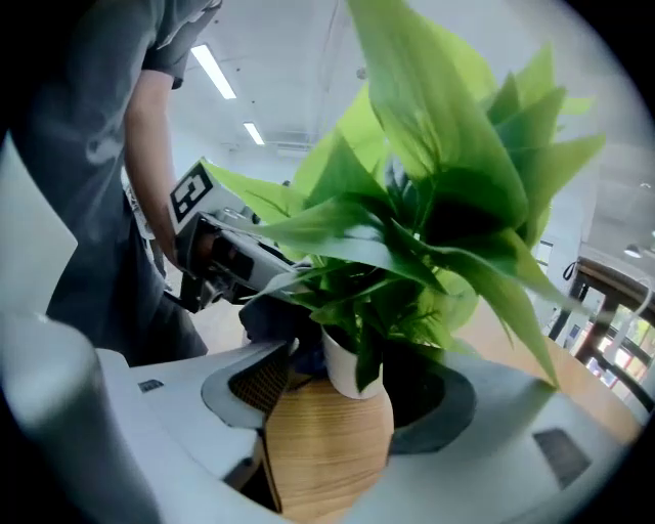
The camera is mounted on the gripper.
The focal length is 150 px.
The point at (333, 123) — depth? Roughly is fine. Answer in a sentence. I'd say 3.3 meters.
